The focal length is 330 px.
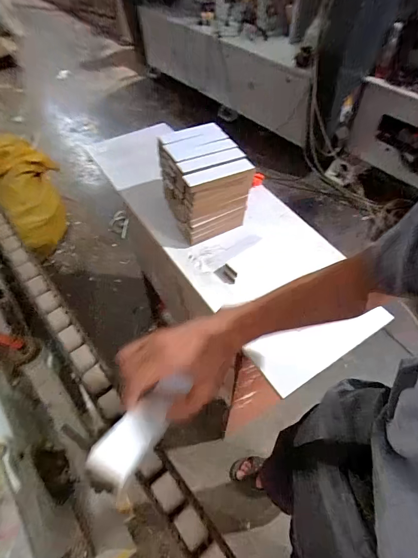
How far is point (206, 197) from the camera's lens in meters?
0.703

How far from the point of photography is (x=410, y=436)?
262mm

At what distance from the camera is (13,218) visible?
1.750 meters

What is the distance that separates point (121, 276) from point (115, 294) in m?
0.113

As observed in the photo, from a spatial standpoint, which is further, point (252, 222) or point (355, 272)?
point (252, 222)

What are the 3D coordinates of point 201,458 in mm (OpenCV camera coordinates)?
(-26, 623, 1161)

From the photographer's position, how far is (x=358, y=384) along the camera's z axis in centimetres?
45.8

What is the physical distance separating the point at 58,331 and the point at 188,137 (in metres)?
0.511

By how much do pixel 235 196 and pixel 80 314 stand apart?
1.307 meters

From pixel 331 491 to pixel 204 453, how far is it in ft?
2.951

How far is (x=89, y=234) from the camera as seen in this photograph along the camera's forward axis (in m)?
1.986

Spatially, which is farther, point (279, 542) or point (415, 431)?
point (279, 542)

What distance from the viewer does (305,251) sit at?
85.7 cm

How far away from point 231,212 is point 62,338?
0.468 metres

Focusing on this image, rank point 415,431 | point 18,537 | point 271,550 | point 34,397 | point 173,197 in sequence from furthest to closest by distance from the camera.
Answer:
point 271,550, point 173,197, point 34,397, point 18,537, point 415,431

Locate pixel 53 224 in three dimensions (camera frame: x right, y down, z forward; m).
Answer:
(-0.872, -0.305, 1.875)

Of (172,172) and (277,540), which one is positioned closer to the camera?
(172,172)

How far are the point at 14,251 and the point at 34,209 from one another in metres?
1.332

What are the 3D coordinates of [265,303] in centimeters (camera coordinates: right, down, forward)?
(6.8, 3.0, 40.8)

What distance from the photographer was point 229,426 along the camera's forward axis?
1.193 m

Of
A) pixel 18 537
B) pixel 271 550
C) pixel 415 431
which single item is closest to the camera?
pixel 415 431

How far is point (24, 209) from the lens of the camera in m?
1.770

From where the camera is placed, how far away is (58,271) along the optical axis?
1.730 metres
